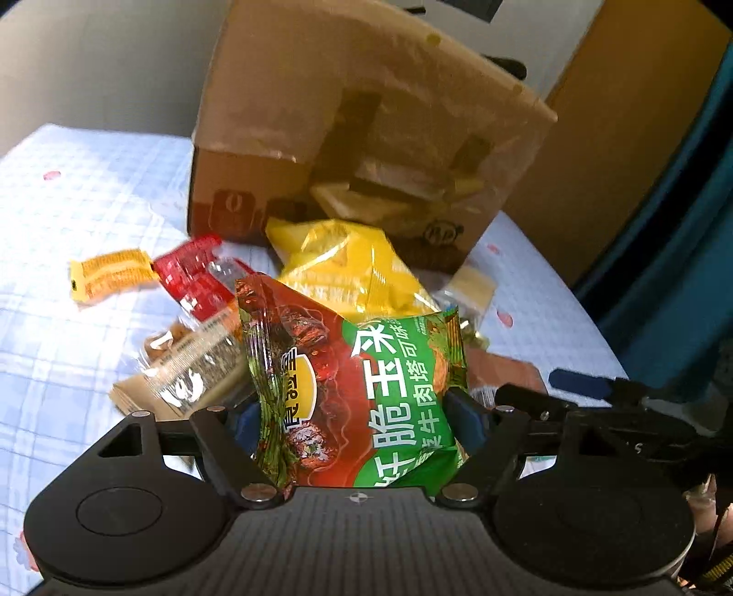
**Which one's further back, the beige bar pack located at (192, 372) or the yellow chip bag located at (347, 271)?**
The yellow chip bag

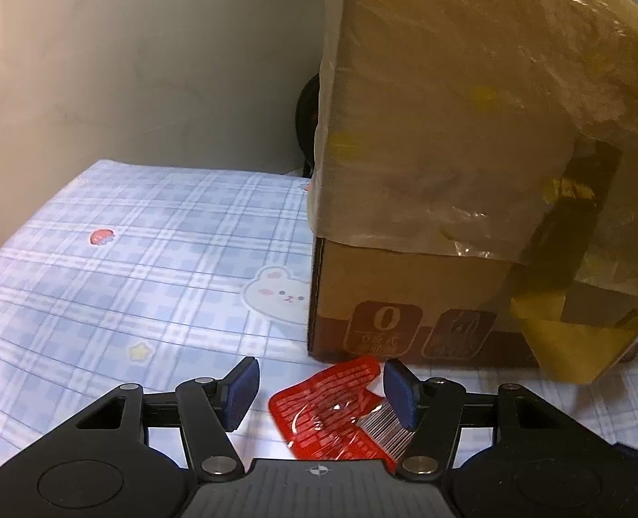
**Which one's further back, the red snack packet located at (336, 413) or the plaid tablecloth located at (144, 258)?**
The plaid tablecloth

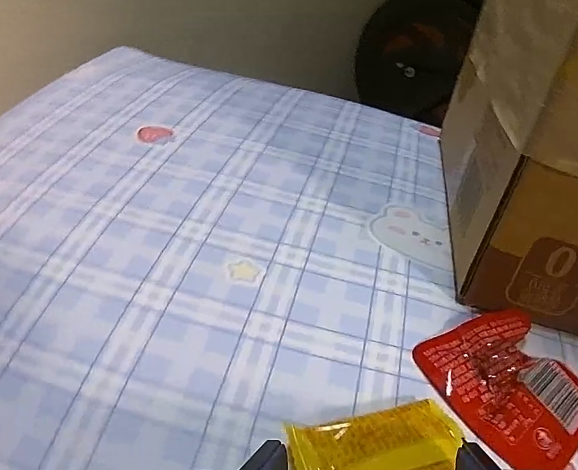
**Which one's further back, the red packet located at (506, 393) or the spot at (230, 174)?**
The spot at (230, 174)

